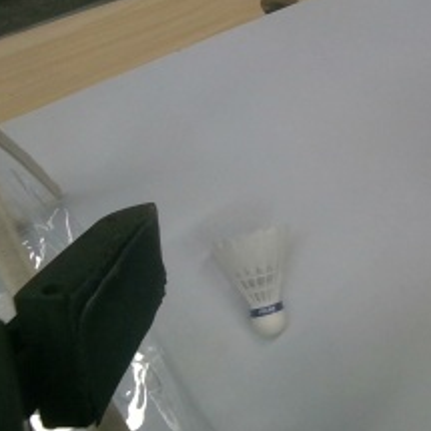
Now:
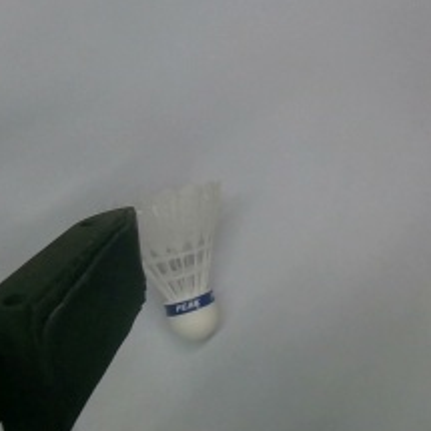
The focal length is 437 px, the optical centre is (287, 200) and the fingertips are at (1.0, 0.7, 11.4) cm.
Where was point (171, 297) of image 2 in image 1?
[255, 304]
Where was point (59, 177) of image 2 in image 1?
[173, 218]
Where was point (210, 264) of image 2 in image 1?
[281, 282]
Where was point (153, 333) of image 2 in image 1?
[238, 330]
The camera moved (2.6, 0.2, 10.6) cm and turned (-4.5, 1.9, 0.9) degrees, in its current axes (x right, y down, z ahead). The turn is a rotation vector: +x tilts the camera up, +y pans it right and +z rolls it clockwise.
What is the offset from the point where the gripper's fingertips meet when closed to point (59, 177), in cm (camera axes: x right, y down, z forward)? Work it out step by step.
Same point in image 1: (173, 218)
Lens distortion: small
Without the rotation = (173, 218) rotated by (4.5, -1.9, -0.9) degrees = (157, 186)
Shift in x = 157 - 59 = 98 px
Pixels from centre = 157 - 287 = -130 px
Depth = (focal length × move right - pixels from centre × move ahead) / shift = (437 × 2.6 - (-130) × 10.6) / 98 = (1136.2 - (-1378)) / 98 = 2514.2 / 98 = 25.7 cm
Right of the camera = (x - centre x) × depth / focal length = (59 - 287) × 25.7 / 437 = -13.4 cm
Down from the camera = (y - centre y) × depth / focal length = (177 - 200) × 25.7 / 437 = -1.4 cm
Offset = (right, down, depth) - fingertips = (-13.4, -1.4, 25.7) - (1.0, 0.7, 11.4) = (-14.4, -2.1, 14.3) cm
Between the fingers? no
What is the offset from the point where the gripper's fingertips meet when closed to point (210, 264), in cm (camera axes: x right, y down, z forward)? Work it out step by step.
Same point in image 1: (281, 282)
Lens distortion: small
Without the rotation = (281, 282) rotated by (4.5, -1.9, -0.9) degrees = (268, 247)
Shift in x = 268 - 210 = 58 px
Pixels from centre = 268 - 287 = -19 px
Depth = (focal length × move right - pixels from centre × move ahead) / shift = (437 × 2.6 - (-19) × 10.6) / 58 = (1136.2 - (-201.4)) / 58 = 1337.6 / 58 = 23.1 cm
Right of the camera = (x - centre x) × depth / focal length = (210 - 287) × 23.1 / 437 = -4.1 cm
Down from the camera = (y - centre y) × depth / focal length = (264 - 200) × 23.1 / 437 = 3.4 cm
Offset = (right, down, depth) - fingertips = (-4.1, 3.4, 23.1) - (1.0, 0.7, 11.4) = (-5.1, 2.7, 11.7) cm
Between the fingers? no
